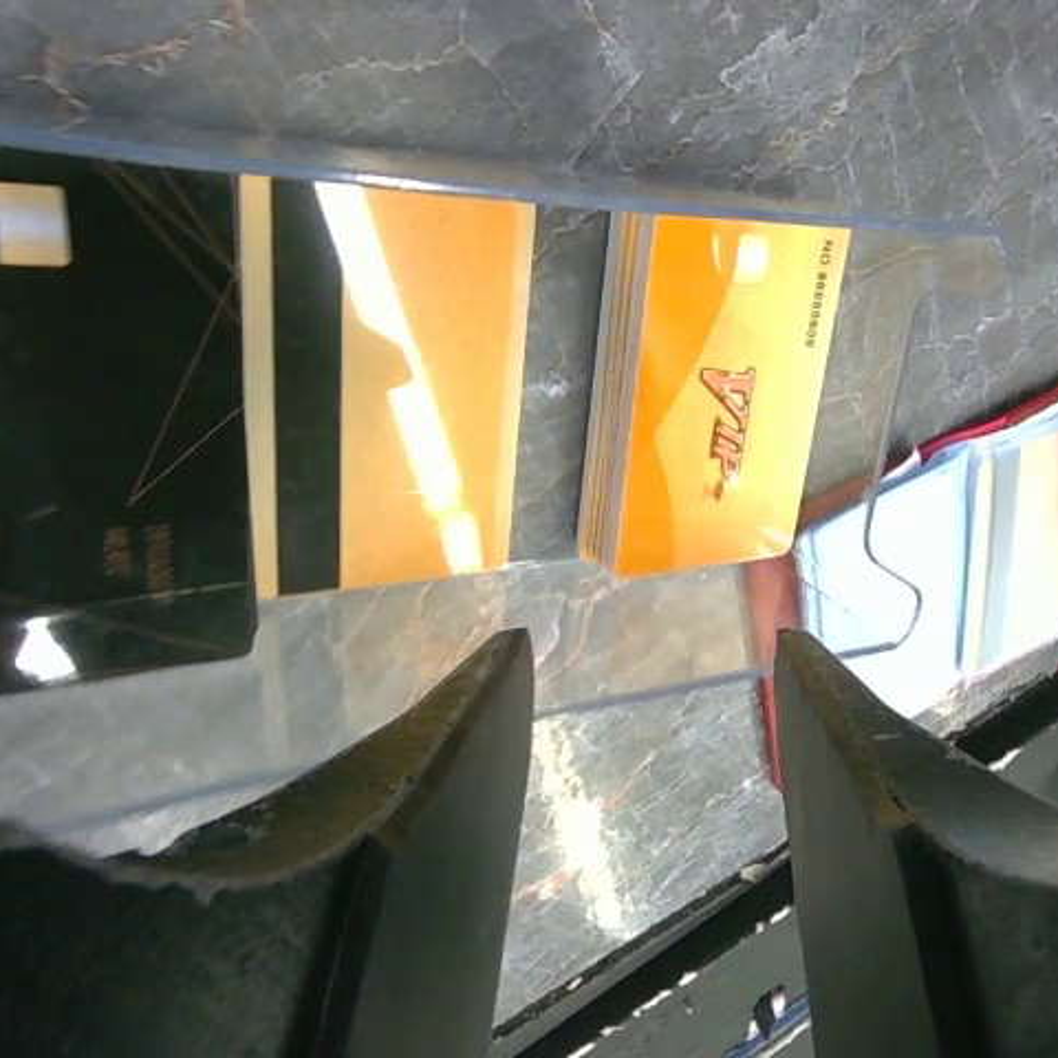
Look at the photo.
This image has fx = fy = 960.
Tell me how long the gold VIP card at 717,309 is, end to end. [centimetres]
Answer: approx. 8.2 cm
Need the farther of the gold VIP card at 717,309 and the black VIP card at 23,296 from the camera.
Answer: the gold VIP card
